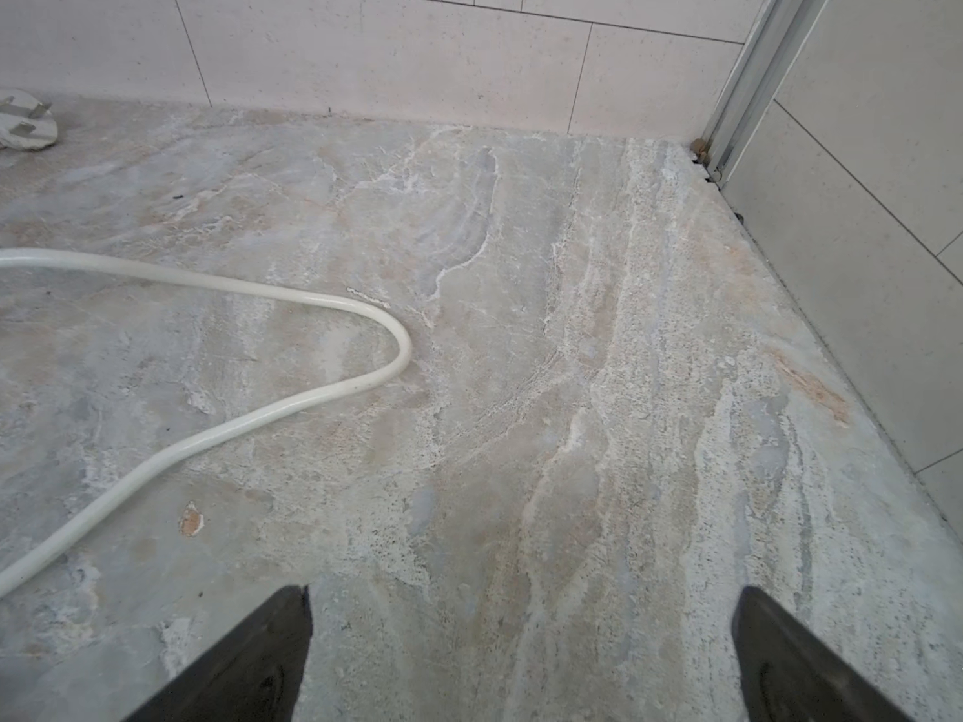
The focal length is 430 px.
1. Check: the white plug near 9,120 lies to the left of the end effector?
yes
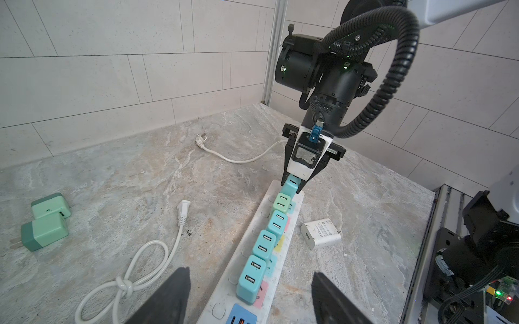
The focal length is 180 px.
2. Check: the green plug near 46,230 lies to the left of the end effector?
yes
